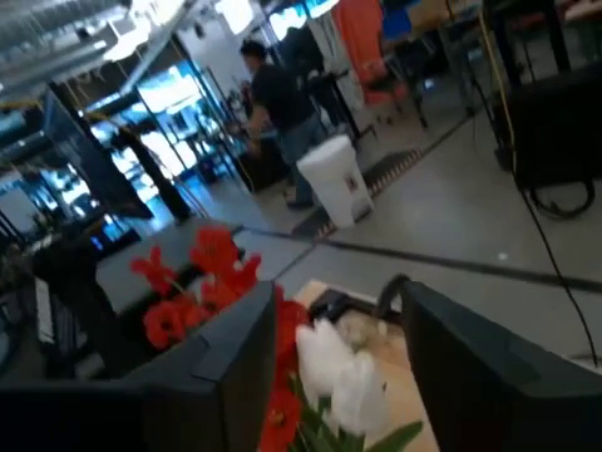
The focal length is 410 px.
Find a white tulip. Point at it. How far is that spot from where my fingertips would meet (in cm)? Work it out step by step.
Where the fingertips would meet: at (344, 297), depth ~ 10.9 cm
White tulip: at (360, 412), depth ~ 21.2 cm
Forward = object depth - fingertip depth = 21.2 - 10.9 = 10.3 cm
Right of the fingertips ~ 1.9 cm
Down from the fingertips ~ 7.8 cm
Total distance = sqrt(forward**2 + right**2 + down**2) = sqrt(10.3**2 + 1.9**2 + 7.8**2) = 13.1 cm
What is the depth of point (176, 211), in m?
1.50
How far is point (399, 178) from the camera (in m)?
3.45
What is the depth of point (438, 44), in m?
4.23
